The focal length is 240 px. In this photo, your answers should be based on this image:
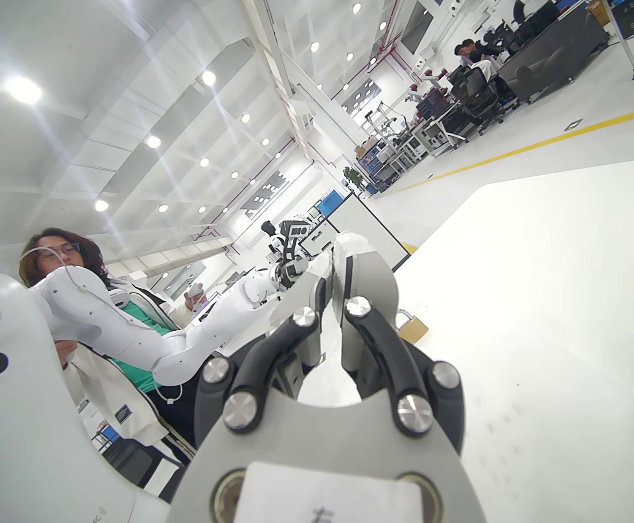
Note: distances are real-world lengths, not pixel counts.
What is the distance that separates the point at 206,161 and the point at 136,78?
221.6 cm

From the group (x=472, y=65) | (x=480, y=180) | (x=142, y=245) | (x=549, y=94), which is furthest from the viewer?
(x=142, y=245)

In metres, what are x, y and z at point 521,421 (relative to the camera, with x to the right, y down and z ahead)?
(0.175, 0.149, 0.191)

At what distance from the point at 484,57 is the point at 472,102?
64.3 centimetres

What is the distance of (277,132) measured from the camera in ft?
19.719

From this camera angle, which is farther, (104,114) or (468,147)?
(468,147)

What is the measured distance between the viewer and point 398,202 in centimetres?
442.2

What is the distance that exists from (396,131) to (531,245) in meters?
6.813

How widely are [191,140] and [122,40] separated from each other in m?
1.970

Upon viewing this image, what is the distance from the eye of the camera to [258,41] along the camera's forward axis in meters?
3.523

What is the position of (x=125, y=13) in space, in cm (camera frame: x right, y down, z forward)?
(-204.3, -246.1, 209.6)

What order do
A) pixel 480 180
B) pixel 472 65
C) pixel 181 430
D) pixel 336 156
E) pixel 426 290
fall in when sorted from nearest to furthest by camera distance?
pixel 426 290, pixel 181 430, pixel 480 180, pixel 472 65, pixel 336 156

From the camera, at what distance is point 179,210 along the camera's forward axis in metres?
5.446

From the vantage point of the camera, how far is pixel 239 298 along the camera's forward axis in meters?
0.620

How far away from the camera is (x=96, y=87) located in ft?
8.010

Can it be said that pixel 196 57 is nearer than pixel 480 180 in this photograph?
No

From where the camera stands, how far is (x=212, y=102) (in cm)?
395.1

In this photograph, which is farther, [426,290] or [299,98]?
[299,98]

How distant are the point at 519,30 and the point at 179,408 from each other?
473.5cm

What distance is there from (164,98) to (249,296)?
13.150ft

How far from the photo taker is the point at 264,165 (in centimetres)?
652.0

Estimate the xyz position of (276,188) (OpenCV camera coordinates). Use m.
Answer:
(-1.215, -1.712, 6.532)

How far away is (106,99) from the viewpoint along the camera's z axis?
2.615m
